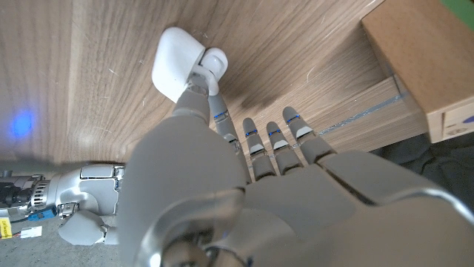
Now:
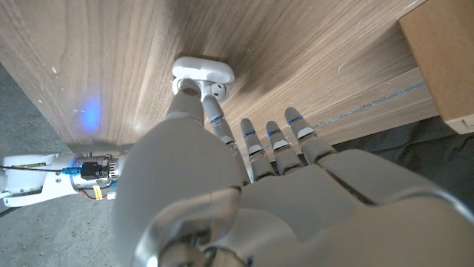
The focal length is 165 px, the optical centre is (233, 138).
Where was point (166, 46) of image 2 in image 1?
[95, 12]
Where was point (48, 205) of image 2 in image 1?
out of view
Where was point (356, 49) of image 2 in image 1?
[323, 52]
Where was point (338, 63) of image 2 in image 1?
[306, 68]
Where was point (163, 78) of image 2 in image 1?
[98, 64]
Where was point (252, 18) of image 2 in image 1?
out of view
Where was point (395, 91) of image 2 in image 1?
[361, 110]
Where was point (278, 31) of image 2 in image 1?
[239, 13]
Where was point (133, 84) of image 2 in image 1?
[56, 70]
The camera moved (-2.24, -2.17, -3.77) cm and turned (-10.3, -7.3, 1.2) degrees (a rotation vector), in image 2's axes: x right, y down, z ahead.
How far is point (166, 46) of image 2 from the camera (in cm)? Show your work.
Match in image 1: (95, 12)
Lens distortion: small, but non-square pixels can throw off triangulation
Depth ≈ 14.5 cm
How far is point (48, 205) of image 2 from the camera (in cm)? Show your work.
Match in image 1: out of view, so can't triangulate
Depth ≈ 54.1 cm
